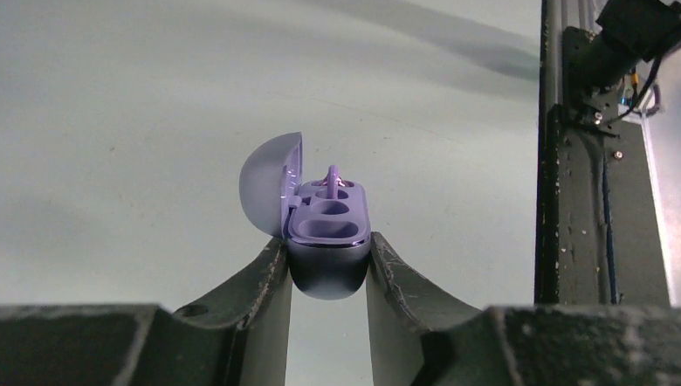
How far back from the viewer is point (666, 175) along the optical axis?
0.470 meters

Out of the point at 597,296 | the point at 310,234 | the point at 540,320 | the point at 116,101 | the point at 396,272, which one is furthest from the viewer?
the point at 116,101

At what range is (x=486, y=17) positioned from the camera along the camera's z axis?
57.7 centimetres

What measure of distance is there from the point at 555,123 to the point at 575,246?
0.170 metres

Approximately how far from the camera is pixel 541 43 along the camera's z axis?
0.568 m

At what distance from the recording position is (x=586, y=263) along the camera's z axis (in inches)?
15.56

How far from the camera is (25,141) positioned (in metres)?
0.375

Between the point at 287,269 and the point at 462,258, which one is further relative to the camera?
the point at 462,258

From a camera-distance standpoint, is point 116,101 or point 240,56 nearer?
point 116,101

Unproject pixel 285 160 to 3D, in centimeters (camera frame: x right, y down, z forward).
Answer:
(-1.8, -1.1, 12.4)

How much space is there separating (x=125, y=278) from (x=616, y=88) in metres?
0.641

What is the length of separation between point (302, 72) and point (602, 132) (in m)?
0.392

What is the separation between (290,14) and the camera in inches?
20.47

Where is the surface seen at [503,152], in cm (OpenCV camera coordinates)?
(19.7, -4.9, 45.6)

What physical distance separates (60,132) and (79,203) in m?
0.091

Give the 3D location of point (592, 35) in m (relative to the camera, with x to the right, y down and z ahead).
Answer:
(0.386, -0.241, 0.574)

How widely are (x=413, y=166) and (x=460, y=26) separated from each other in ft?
0.892

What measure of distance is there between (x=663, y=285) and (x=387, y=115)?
346 millimetres

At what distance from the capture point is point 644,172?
1.522ft

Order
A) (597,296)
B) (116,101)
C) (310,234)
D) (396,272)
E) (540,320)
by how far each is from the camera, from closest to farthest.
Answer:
(540,320) → (396,272) → (310,234) → (597,296) → (116,101)

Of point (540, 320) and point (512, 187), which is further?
point (512, 187)

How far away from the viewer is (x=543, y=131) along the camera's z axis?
0.488m

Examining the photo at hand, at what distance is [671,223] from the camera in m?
0.436
